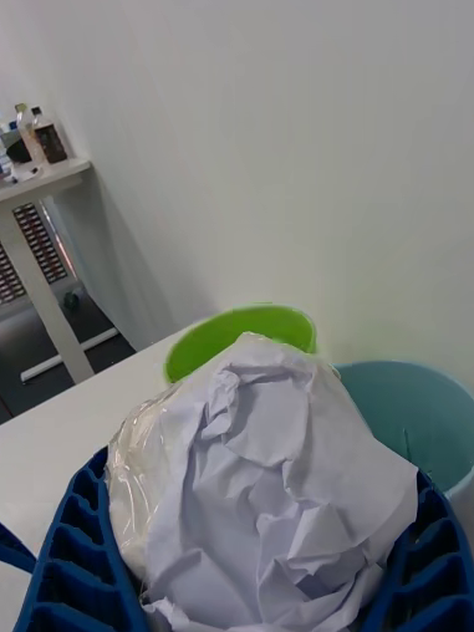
Question: Where along the depth axis is the spot at pixel (238, 15), counting from the camera (cm)? Round it.
Answer: 54

Question: Is the distance from the camera to the spot at pixel (219, 44) greater than the distance to the spot at pixel (392, 86)? Yes or no?
Answer: yes

Question: When you look at this photo, can you tell me which of the two, the spot at pixel (101, 51) or the spot at pixel (57, 52), is positioned farther away from the camera that took it?
Answer: spot at pixel (57, 52)

